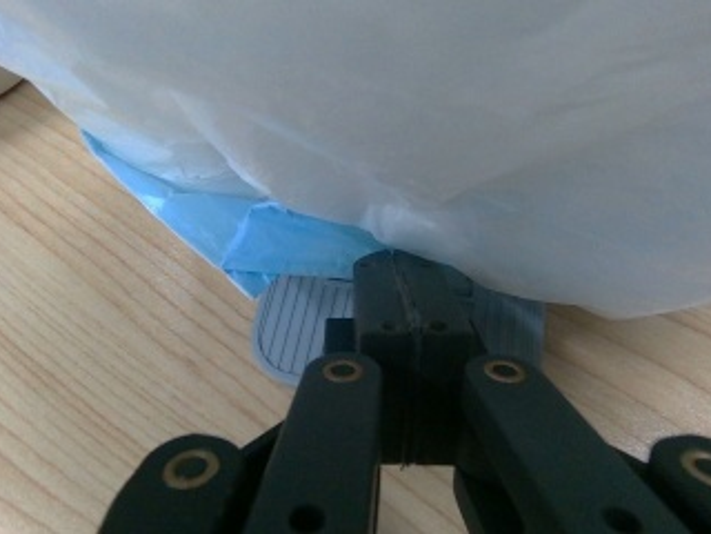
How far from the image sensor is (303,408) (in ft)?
0.204

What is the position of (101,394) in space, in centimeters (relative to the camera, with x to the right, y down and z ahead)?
(-6.7, 3.3, 12.5)

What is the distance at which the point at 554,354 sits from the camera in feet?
0.380

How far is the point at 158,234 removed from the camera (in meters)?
0.154

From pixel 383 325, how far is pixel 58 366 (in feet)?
0.336

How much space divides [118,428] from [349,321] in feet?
0.227

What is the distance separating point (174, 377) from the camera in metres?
0.126

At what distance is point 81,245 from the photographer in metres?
0.155

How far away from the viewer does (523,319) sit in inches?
3.90

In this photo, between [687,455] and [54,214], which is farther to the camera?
[54,214]

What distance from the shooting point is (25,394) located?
0.127 meters

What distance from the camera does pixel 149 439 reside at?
0.384 ft

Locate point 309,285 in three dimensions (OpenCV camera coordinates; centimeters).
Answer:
(-1.1, 0.4, 11.3)

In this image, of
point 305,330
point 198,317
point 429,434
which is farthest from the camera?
point 198,317

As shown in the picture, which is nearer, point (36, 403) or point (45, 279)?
point (36, 403)

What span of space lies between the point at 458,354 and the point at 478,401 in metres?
0.013

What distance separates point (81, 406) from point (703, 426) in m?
0.148

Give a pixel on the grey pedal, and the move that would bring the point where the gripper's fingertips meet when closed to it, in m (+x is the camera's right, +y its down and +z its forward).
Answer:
(296, 323), offset (-0.021, 0.007, -0.002)
